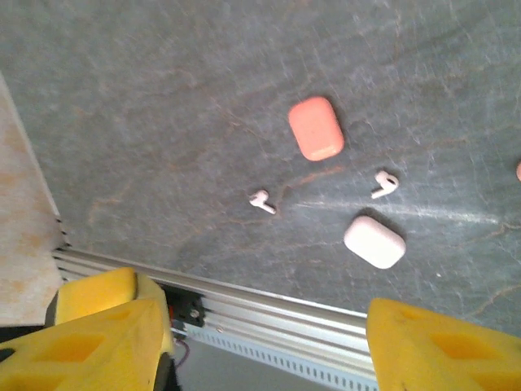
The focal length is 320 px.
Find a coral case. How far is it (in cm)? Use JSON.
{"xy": [316, 128], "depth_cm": 30.7}
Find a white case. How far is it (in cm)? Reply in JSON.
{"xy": [374, 240], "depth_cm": 32.9}
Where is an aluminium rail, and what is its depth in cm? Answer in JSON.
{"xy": [268, 314], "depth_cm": 47.5}
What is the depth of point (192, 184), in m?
0.44
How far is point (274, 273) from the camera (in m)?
0.43
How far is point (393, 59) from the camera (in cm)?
27.3
